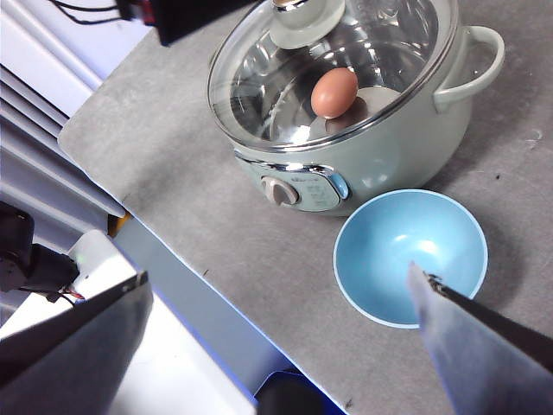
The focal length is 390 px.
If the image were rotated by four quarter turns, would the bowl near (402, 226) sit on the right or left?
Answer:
right
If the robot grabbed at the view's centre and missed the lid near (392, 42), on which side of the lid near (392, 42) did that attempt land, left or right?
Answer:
left
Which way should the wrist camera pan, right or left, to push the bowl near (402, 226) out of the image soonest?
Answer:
left
